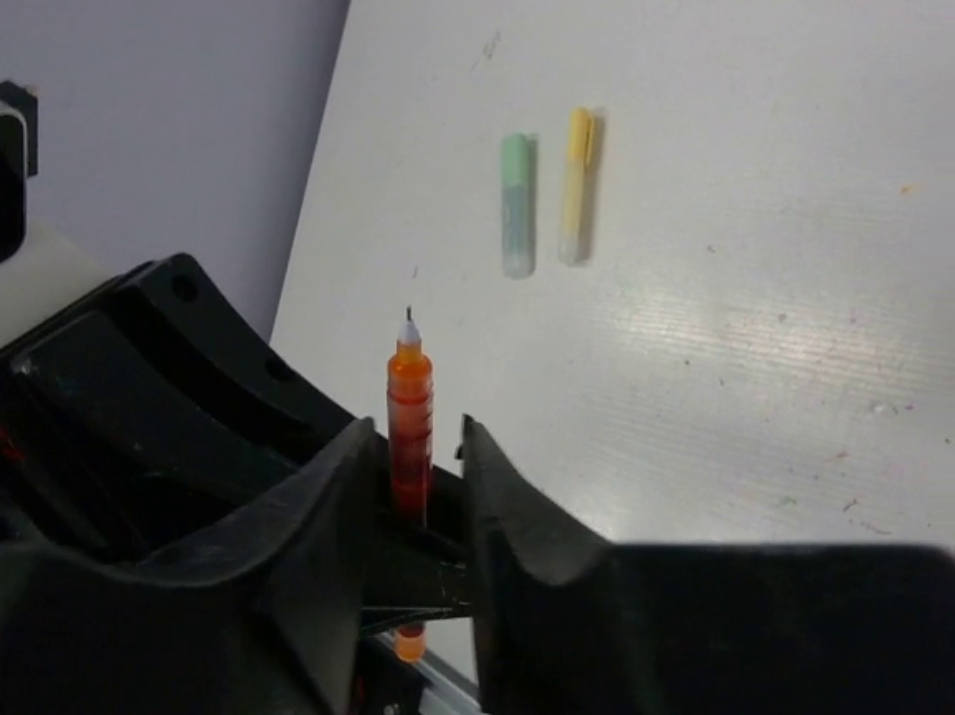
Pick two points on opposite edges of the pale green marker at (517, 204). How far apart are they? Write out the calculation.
True size ≈ 11.9 cm
Opposite edges: (516, 134), (519, 278)
Size in the image = sqrt((519 - 516)^2 + (278 - 134)^2) = 144 px
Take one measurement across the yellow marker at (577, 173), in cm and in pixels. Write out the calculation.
True size ≈ 11.5 cm
Opposite edges: (568, 263), (584, 110)
Size in the image = sqrt((584 - 568)^2 + (263 - 110)^2) = 154 px
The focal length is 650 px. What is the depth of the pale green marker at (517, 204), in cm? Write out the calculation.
Distance = focal length * true size / size in the image = 650 * 11.9 / 144 = 53.7 cm
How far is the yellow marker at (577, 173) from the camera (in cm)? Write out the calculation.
Distance = focal length * true size / size in the image = 650 * 11.5 / 154 = 48.5 cm
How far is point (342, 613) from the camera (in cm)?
10.8
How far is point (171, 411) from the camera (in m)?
0.148
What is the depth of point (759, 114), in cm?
41.5
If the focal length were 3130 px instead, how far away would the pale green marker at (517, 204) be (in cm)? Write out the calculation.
Distance = focal length * true size / size in the image = 3130 * 11.9 / 144 = 258.7 cm
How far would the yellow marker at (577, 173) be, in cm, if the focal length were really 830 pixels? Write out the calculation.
Distance = focal length * true size / size in the image = 830 * 11.5 / 154 = 62.0 cm
